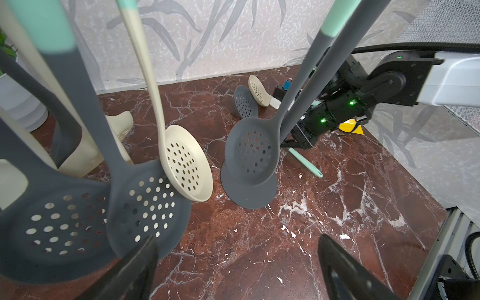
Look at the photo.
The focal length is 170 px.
Query: How far must the end effector travel sideways and vertically to aim directly at the grey shaft at (x=369, y=10)?
(a) 110 mm left, 122 mm down
(b) 110 mm left, 122 mm up
(c) 110 mm right, 122 mm up
(d) 110 mm right, 122 mm down
Result: c
Query: How far apart are the jaw tips and the mint-green handle at (x=304, y=160)?
(a) 414 mm
(b) 874 mm
Result: a
Query: How far ahead along the tool axis is the grey shaft at (x=369, y=10) from the TCP?
(a) 114 mm
(b) 536 mm
(c) 248 mm
Result: a
